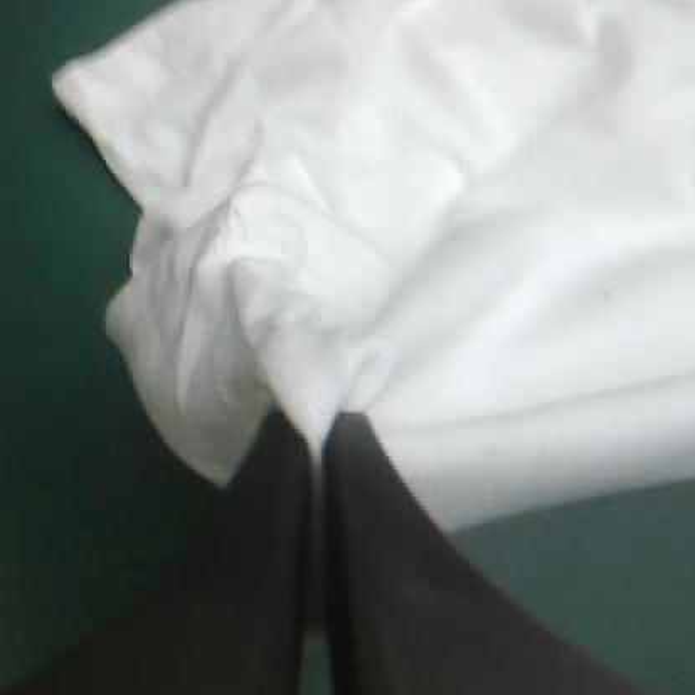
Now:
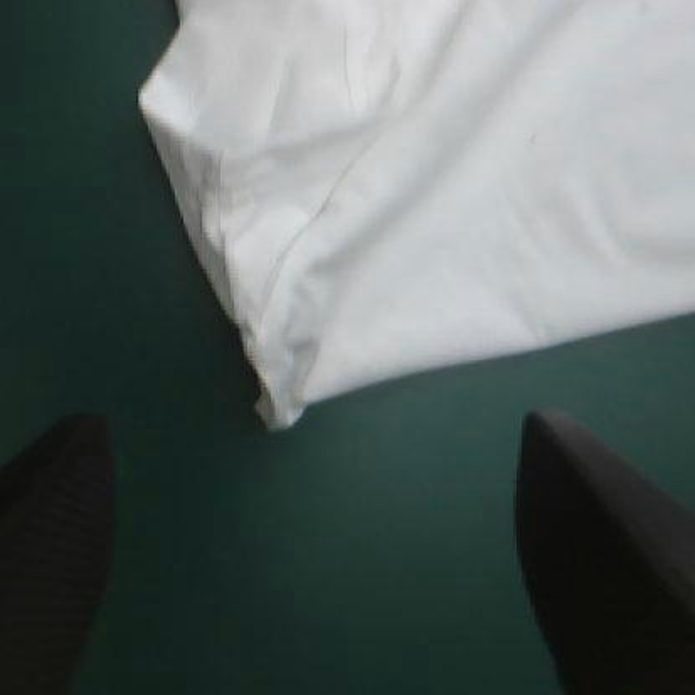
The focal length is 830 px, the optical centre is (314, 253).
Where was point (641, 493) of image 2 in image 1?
on the gripper
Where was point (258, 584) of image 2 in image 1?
out of view
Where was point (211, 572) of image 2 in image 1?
out of view
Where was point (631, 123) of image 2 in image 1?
out of view
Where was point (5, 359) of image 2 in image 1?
out of view
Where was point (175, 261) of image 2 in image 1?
out of view
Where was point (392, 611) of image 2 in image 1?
out of view
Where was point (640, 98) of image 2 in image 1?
out of view
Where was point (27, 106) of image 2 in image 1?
out of view
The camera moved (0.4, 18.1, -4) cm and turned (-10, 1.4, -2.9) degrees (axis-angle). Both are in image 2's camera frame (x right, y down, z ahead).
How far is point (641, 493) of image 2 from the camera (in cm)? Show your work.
In image 1: it moves with the camera, so can't triangulate
Estimated depth: about 9.3 cm
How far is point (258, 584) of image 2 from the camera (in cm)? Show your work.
In image 1: out of view, so can't triangulate
Estimated depth: about 29.8 cm
